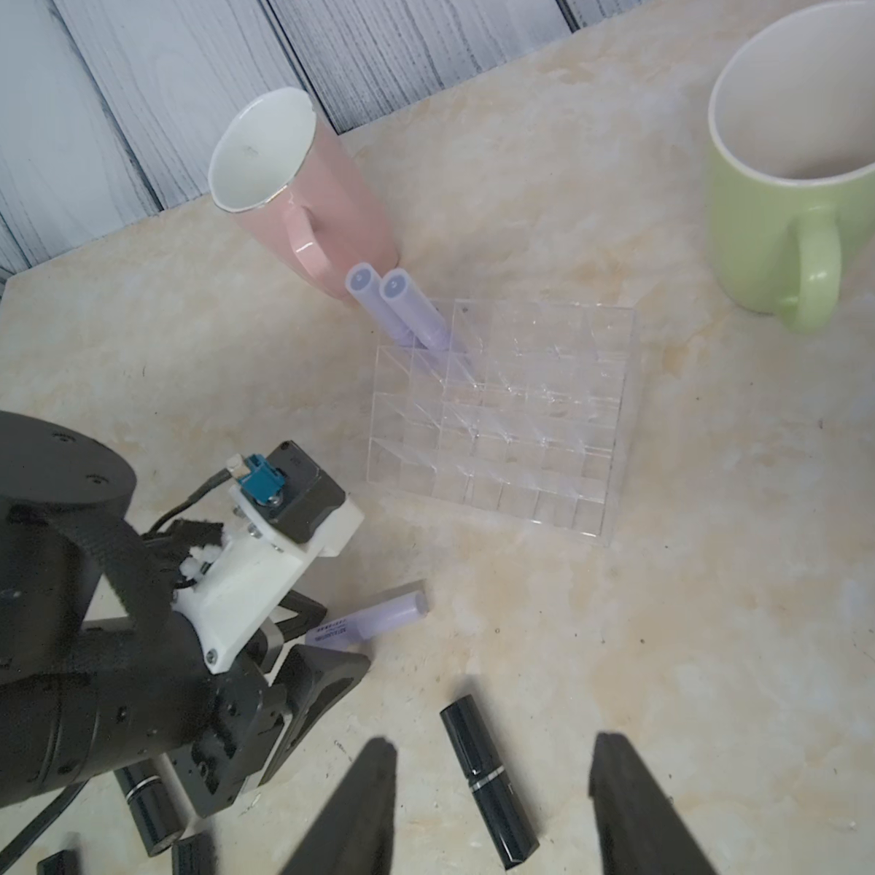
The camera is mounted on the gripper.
Operator: Measure the sideways offset of the green mug near (x=831, y=95) from the jaws. Tell me briefly.
Robot: Should be 15.0 centimeters to the right.
Operator: How far off is the pink mug near (x=311, y=202) from the hand's fingertips? Answer in a sentence.
Robot: The fingertips are 29.9 centimeters from the pink mug near (x=311, y=202).
Operator: Ignoring left-right and up-down, how far ahead of the fingers along the tool axis is the green mug near (x=831, y=95)? Tell me briefly.
Robot: Something like 20.4 centimeters.
